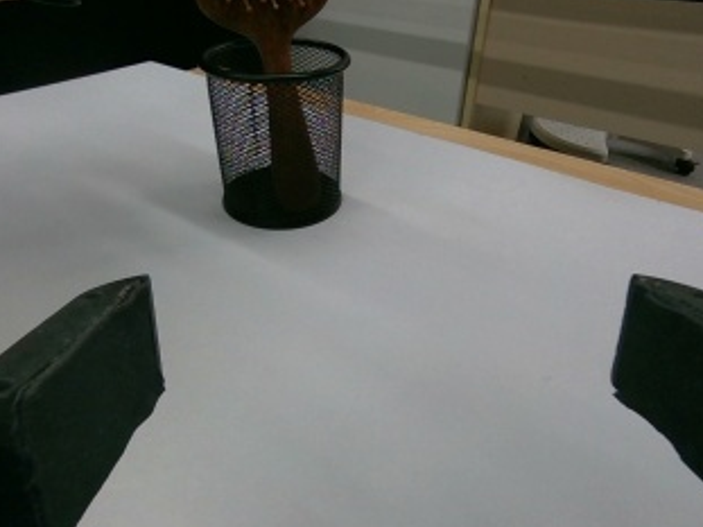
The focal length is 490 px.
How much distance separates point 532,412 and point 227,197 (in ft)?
0.74

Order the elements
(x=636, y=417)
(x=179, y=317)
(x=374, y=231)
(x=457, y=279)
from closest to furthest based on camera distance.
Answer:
1. (x=636, y=417)
2. (x=179, y=317)
3. (x=457, y=279)
4. (x=374, y=231)

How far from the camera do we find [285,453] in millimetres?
189

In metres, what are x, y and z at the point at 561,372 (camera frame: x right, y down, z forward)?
(0.096, 0.050, 0.227)

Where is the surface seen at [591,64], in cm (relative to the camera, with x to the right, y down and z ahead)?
(61.4, -51.1, 126.3)

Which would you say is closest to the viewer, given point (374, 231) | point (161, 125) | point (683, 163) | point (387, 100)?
point (374, 231)

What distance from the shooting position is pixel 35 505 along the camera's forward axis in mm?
63

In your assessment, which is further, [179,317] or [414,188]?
[414,188]

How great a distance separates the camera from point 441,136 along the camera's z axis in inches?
19.45

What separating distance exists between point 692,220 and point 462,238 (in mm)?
170

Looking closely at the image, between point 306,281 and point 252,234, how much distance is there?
0.06m

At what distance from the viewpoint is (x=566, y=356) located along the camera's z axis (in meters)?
0.23

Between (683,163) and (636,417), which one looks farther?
(683,163)

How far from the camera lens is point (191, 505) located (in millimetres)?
171

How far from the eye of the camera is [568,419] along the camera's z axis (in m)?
0.21

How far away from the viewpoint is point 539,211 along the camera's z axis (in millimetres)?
350

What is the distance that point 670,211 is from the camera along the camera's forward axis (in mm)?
354

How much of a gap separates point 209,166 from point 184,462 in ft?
0.87

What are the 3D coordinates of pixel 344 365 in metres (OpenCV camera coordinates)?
(-0.003, 0.047, 0.226)

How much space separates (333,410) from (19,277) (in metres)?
0.20

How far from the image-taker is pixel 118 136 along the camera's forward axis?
17.17 inches

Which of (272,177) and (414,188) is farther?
(414,188)

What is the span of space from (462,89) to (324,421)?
143.0 centimetres
